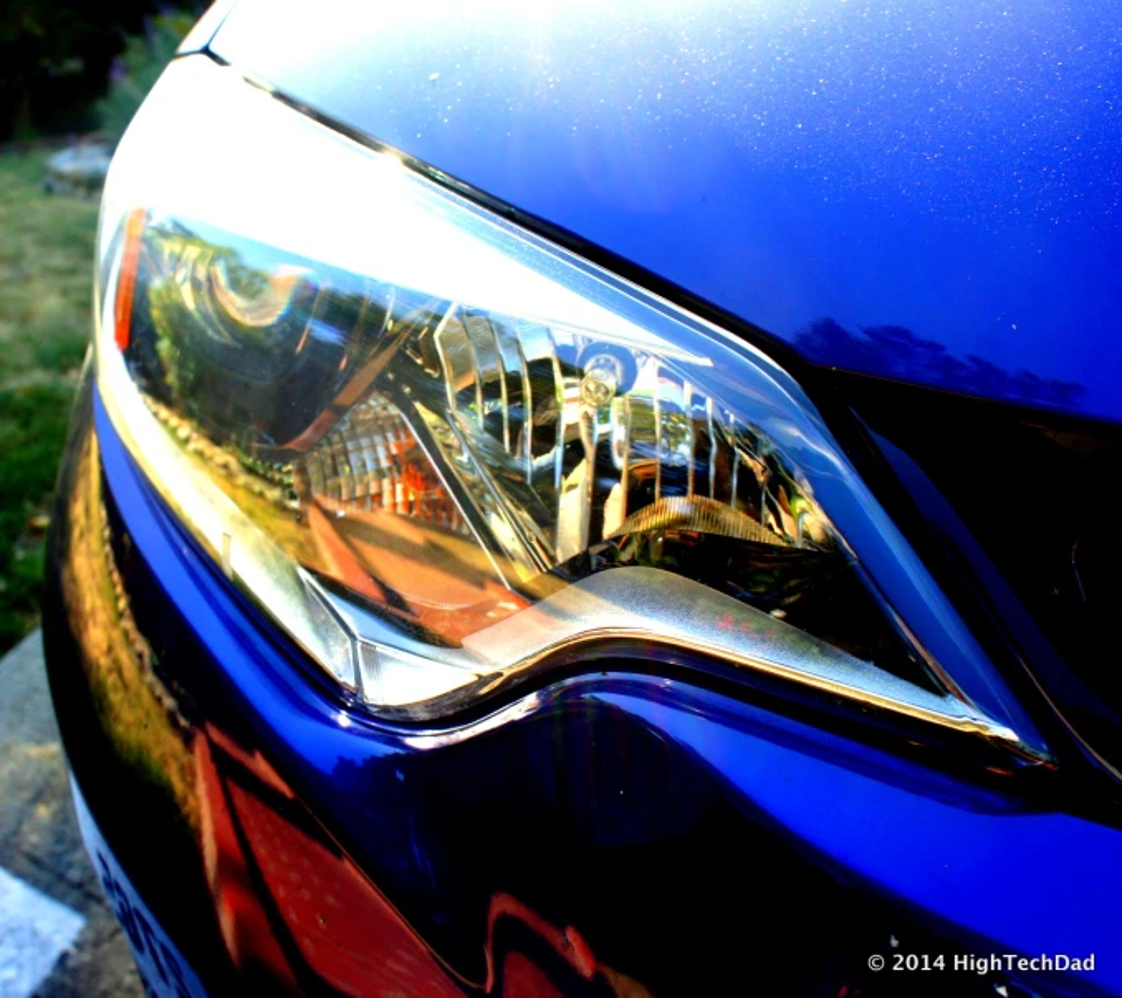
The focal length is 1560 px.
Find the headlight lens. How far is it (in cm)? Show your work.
Location: (475, 436)
Opposite edges: (105, 237), (1025, 727)
Size in the image = √((1025 - 105)² + (727 - 237)²) = 1042 px
Actual size ≈ 52.0 cm
Distance = focal length · actual size / size in the image = 1560 · 52.0 / 1042 = 77.9 cm
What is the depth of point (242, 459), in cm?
84.8
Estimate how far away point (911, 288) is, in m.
0.729
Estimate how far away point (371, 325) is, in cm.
78.4
